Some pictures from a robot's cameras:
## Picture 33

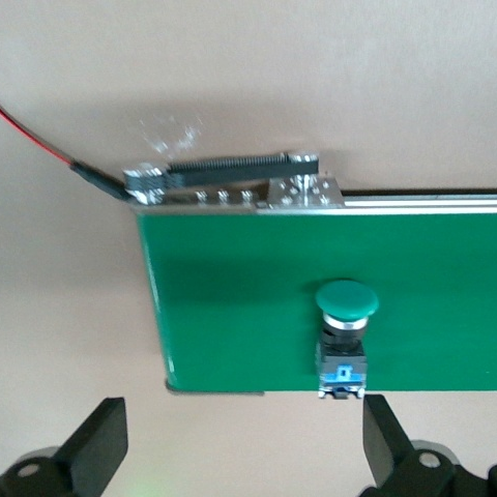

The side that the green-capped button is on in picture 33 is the right.
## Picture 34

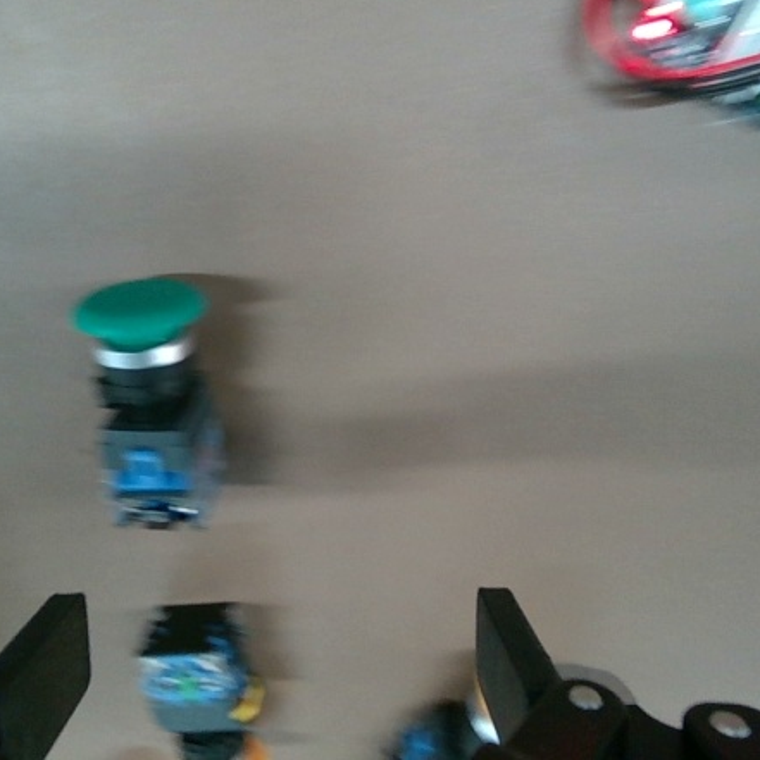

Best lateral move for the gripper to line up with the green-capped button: left.
